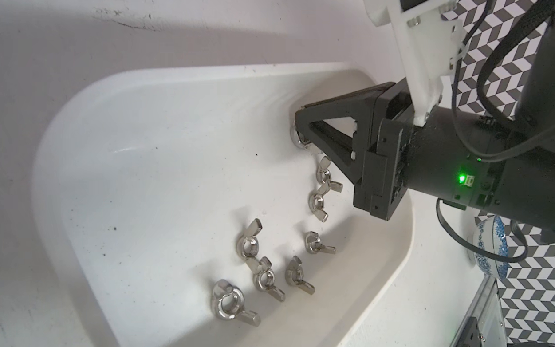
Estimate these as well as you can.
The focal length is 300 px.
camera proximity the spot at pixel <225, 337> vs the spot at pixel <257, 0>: spot at pixel <225, 337>
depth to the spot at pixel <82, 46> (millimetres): 176
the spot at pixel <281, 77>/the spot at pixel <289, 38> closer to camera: spot at pixel <281, 77>
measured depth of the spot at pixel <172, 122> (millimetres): 187
